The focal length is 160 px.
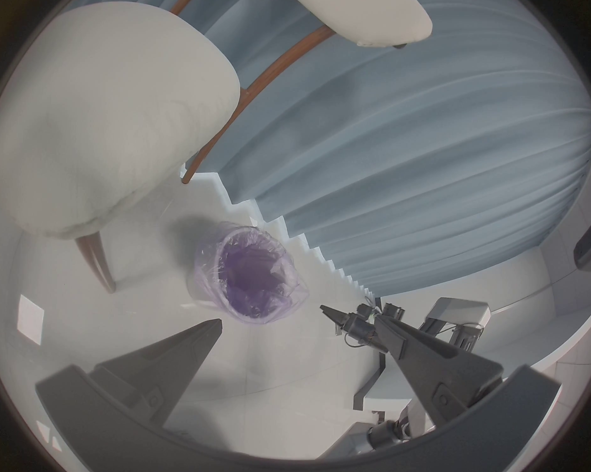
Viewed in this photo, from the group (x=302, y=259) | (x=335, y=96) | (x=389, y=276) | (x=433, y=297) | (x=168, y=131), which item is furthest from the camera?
(x=433, y=297)

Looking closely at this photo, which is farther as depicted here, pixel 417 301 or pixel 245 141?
pixel 417 301

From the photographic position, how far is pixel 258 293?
37.5cm

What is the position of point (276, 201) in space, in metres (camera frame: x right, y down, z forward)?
(-0.085, -0.152, 0.706)

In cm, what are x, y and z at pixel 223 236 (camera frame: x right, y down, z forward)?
(-15.6, 0.1, 33.6)

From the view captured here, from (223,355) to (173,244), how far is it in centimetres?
40.1

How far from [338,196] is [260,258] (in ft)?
1.553

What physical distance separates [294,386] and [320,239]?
2.691 ft

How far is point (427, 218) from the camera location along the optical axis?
2.468 ft

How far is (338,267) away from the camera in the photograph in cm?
132.2

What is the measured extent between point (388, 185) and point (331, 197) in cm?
25.8

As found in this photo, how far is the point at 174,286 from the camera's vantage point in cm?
40.3

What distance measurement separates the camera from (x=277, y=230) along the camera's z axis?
2.920 feet

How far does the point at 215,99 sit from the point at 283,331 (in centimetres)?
81.6

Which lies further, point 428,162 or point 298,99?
point 428,162

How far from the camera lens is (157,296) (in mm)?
353

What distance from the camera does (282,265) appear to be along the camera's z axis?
0.439 metres

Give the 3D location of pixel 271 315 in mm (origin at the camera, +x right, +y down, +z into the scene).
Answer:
(-57, 189, 362)

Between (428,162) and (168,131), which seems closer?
(168,131)

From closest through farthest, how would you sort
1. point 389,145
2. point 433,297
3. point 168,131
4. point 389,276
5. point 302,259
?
1. point 168,131
2. point 389,145
3. point 302,259
4. point 389,276
5. point 433,297

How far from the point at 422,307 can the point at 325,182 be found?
232.8cm

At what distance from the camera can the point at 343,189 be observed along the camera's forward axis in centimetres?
71.2

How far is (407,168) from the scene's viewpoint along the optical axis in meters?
0.552
